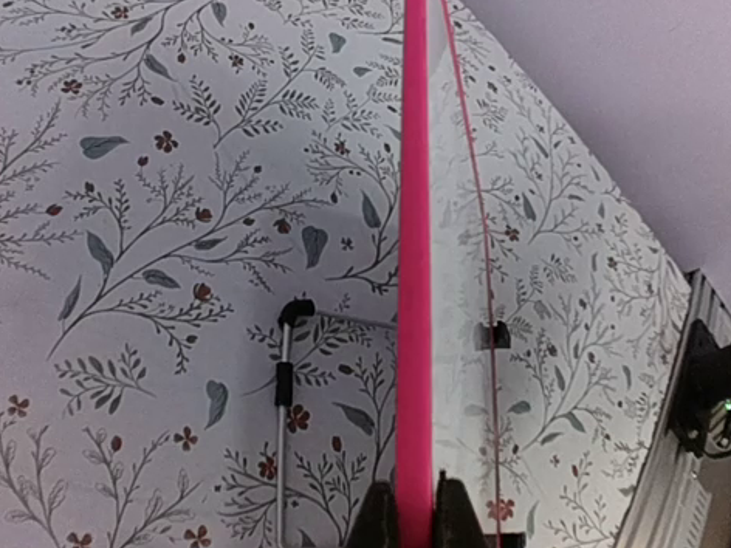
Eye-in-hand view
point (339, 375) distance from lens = 332 millimeters.
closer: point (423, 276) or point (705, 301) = Point (423, 276).
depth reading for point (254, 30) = 421 millimeters.
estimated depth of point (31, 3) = 316 millimeters.
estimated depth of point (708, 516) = 459 millimeters.
